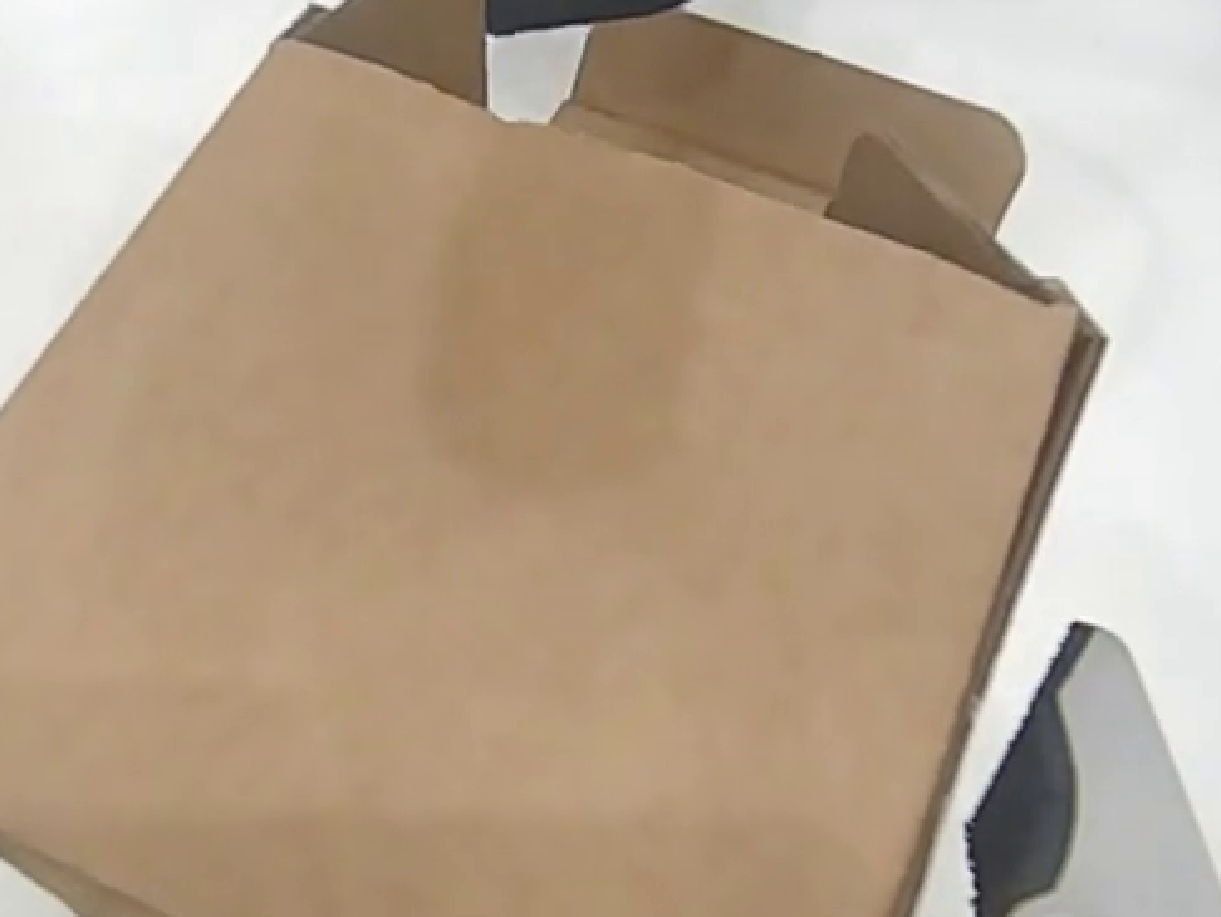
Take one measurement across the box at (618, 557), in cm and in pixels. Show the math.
Actual size ≈ 8.5 cm
Edges: (96, 284), (966, 740)
Apparent size = sqrt((966 - 96)^2 + (740 - 284)^2) = 982 px
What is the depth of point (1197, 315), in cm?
20.2
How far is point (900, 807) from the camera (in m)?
0.09
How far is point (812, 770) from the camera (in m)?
0.09
